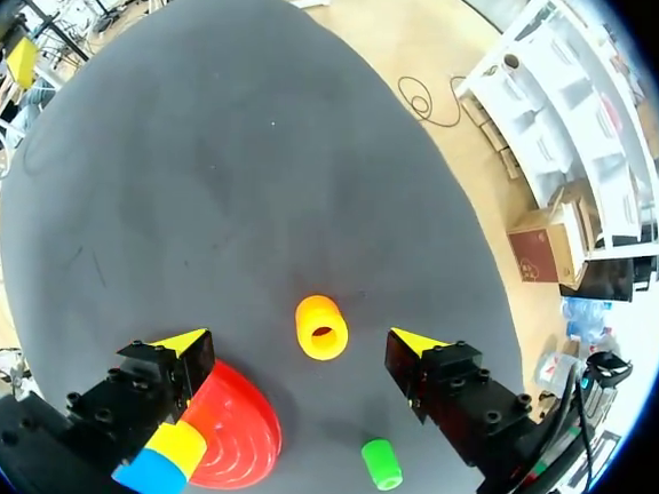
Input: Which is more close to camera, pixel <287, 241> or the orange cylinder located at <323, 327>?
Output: The orange cylinder located at <323, 327>
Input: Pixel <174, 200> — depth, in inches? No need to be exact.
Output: 7 inches
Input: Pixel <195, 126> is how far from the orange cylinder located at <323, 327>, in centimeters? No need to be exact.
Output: 20 centimeters
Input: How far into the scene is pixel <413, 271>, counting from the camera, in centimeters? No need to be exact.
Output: 18 centimeters
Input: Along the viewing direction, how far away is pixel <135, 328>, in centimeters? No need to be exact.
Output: 16 centimeters
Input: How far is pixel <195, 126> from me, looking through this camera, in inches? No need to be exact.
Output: 7 inches
